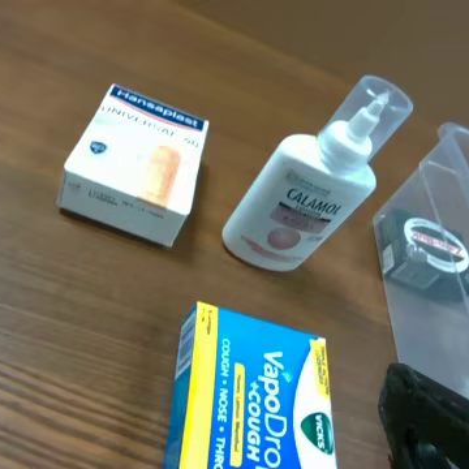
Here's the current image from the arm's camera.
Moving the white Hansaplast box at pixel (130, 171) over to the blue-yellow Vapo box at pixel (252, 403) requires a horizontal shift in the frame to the right.
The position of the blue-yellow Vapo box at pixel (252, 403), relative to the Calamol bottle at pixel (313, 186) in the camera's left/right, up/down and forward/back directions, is 1.6 inches left, 4.3 inches down and 1.4 inches back.
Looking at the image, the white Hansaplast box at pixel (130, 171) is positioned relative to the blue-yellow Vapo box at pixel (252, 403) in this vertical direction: up.
